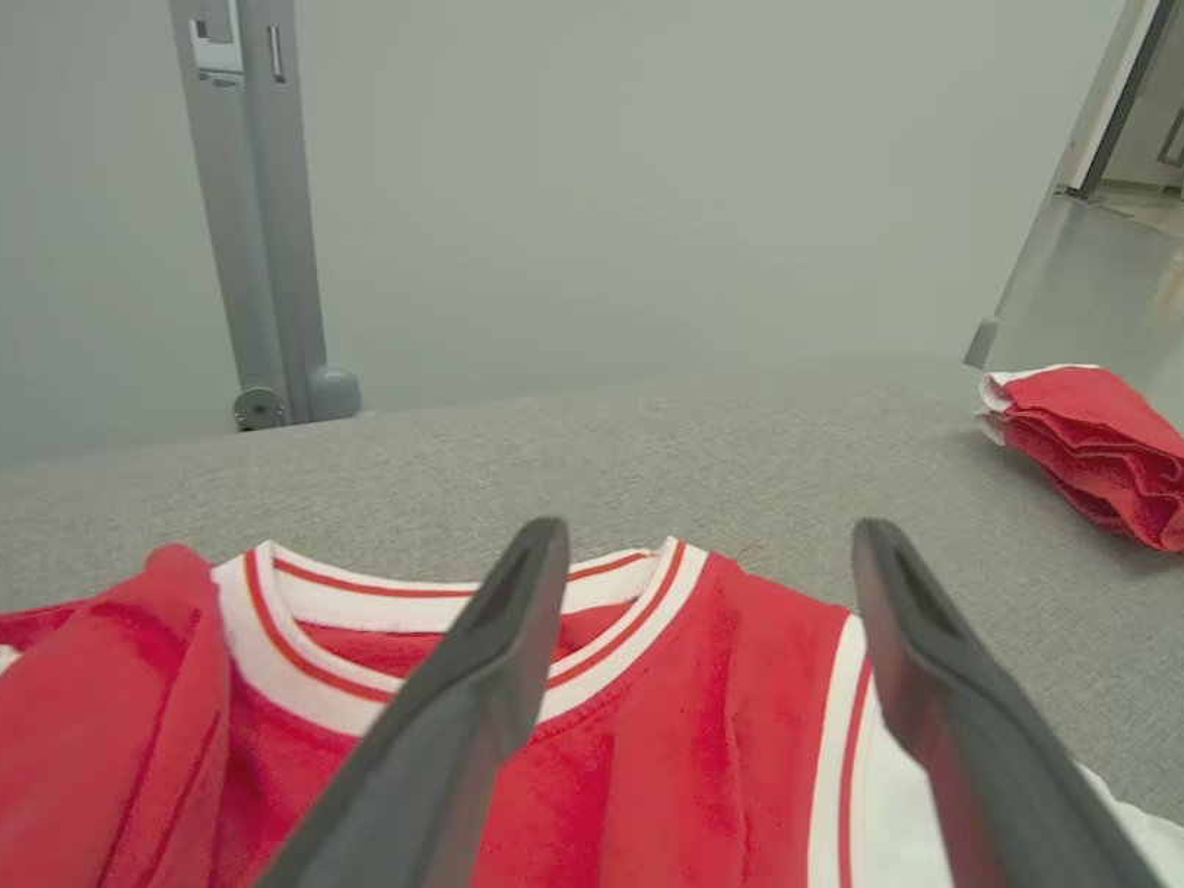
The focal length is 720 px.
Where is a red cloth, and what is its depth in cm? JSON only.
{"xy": [1154, 491], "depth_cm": 34.3}
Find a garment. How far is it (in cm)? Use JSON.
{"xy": [116, 783], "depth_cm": 15.0}
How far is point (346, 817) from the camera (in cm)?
6.3
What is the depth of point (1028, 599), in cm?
31.4
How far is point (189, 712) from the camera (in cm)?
16.7
